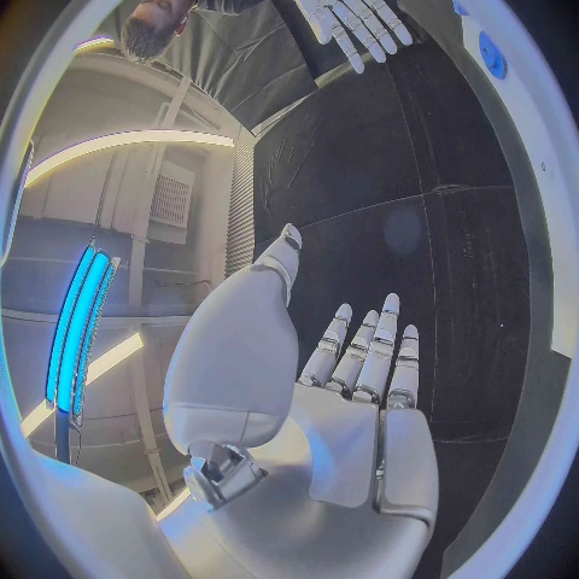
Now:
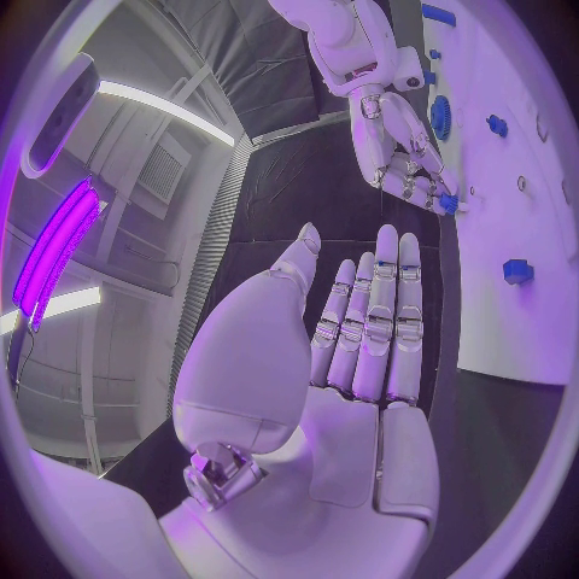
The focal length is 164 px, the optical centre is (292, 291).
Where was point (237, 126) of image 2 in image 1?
[232, 124]
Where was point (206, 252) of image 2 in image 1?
[235, 261]
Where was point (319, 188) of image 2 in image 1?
[339, 154]
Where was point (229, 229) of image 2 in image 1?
[252, 230]
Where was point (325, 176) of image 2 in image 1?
[342, 139]
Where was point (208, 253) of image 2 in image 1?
[236, 261]
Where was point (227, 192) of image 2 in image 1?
[240, 194]
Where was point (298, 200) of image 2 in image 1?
[319, 175]
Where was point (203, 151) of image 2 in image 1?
[205, 163]
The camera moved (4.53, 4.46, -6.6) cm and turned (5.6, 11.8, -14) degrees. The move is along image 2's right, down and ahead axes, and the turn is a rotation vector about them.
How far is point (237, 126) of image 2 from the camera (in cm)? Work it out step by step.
Match in image 1: (232, 124)
Lens distortion: too large to triangulate
Depth by eye ≈ 172.6 cm
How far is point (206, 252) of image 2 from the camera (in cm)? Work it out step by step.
Match in image 1: (235, 261)
Lens distortion: too large to triangulate
Depth by eye ≈ 136.6 cm
